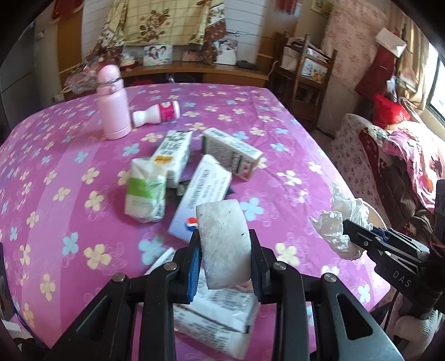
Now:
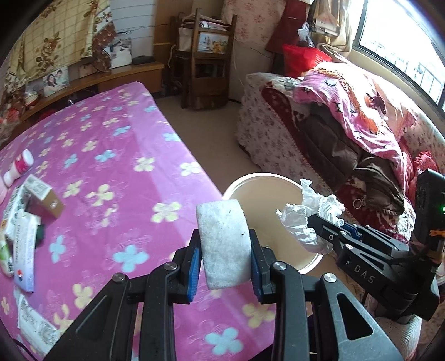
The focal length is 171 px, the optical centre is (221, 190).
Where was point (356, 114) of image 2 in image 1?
[421, 173]
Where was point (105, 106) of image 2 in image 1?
[247, 100]
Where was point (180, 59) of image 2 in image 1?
[283, 77]
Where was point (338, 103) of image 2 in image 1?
[413, 162]
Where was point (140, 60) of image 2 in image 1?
[243, 64]
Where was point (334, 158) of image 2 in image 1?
[401, 204]
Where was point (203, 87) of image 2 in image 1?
[299, 109]
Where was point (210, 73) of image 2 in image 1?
[302, 97]
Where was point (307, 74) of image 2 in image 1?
[394, 130]
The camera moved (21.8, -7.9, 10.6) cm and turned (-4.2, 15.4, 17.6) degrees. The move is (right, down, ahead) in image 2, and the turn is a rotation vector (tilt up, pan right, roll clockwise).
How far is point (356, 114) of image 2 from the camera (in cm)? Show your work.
In image 1: (421, 173)
Lens distortion: too large to triangulate
Depth: about 45.1 cm
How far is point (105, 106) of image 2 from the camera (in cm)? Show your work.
In image 1: (247, 100)
Lens distortion: too large to triangulate
Depth: about 40.2 cm
